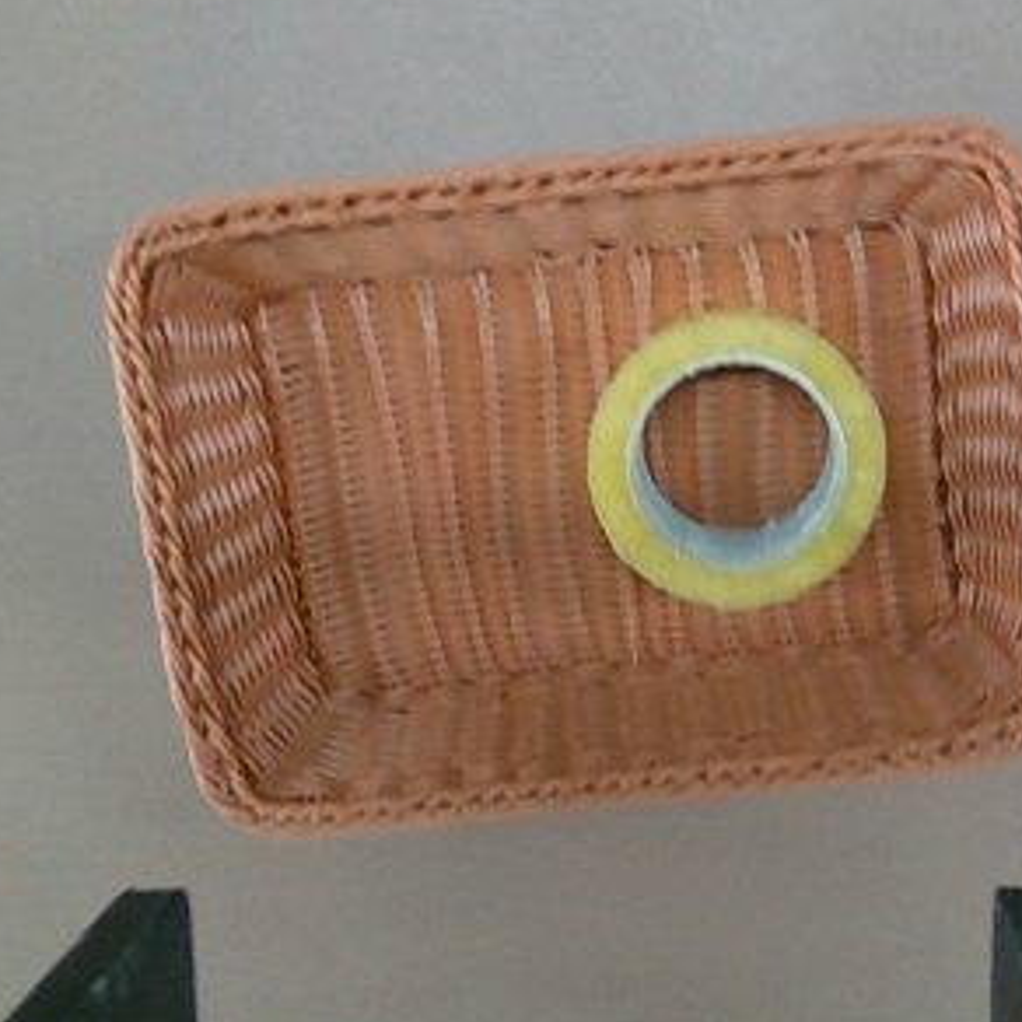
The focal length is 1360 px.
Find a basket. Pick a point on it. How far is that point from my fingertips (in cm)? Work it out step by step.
Where the fingertips would meet: at (597, 920), depth: about 16.4 cm
Basket: at (218, 502), depth: about 51.0 cm
Ahead = object depth - fingertip depth = 51.0 - 16.4 = 34.6 cm
Right of the fingertips: about -16.4 cm
Down from the fingertips: about -2.6 cm
Distance = sqrt(ahead^2 + right^2 + down^2) = sqrt(34.6^2 + (-16.4)^2 + (-2.6)^2) = 38.4 cm
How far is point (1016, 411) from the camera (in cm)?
49.7
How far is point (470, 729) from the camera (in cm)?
54.5
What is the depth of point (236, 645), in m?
0.516
